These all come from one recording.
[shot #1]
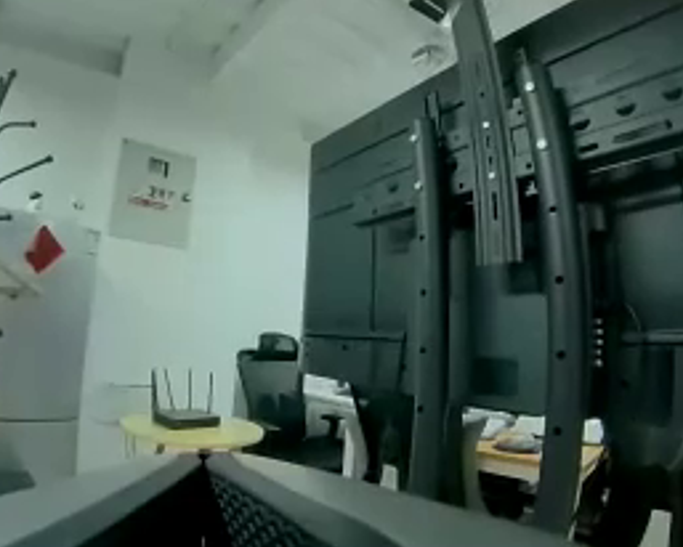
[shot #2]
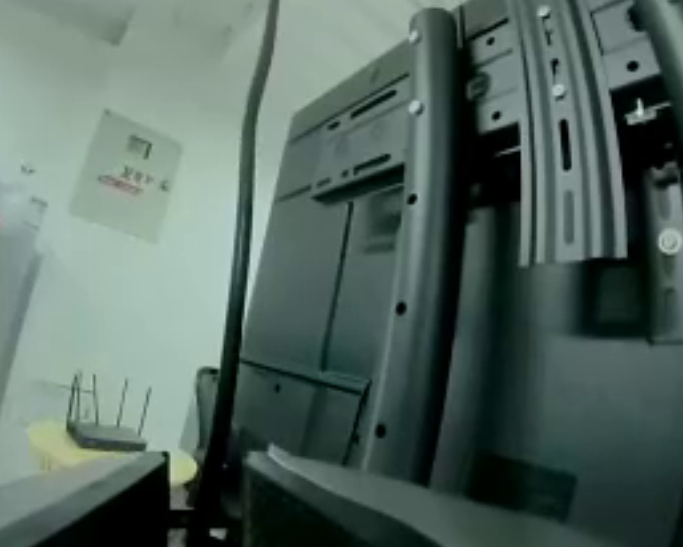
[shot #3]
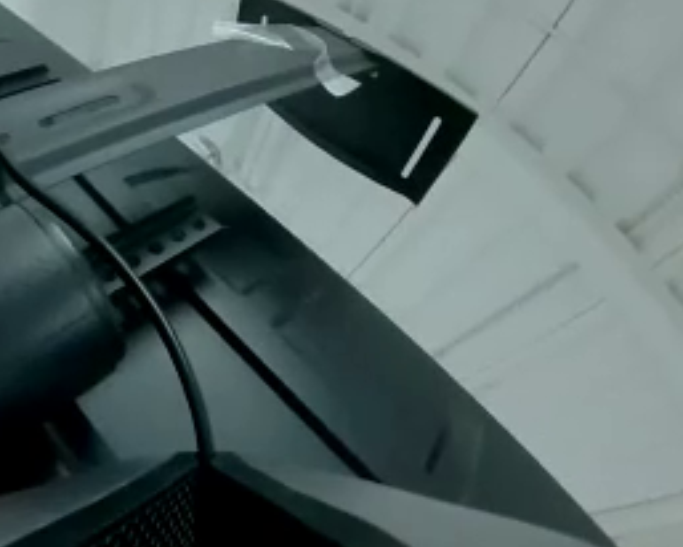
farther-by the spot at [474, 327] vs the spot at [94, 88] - 1.62 meters
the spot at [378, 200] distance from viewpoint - 1.72 meters
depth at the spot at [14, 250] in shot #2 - 1.06 meters
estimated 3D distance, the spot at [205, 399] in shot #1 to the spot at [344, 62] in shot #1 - 2.28 meters
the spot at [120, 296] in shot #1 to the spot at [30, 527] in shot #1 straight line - 2.04 meters
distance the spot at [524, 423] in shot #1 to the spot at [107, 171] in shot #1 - 2.26 meters
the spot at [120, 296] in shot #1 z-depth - 1.80 meters
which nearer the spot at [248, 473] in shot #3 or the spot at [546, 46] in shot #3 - the spot at [248, 473] in shot #3
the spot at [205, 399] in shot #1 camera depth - 2.09 meters
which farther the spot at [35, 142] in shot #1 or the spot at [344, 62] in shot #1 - the spot at [344, 62] in shot #1
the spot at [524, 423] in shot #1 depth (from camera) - 1.59 meters
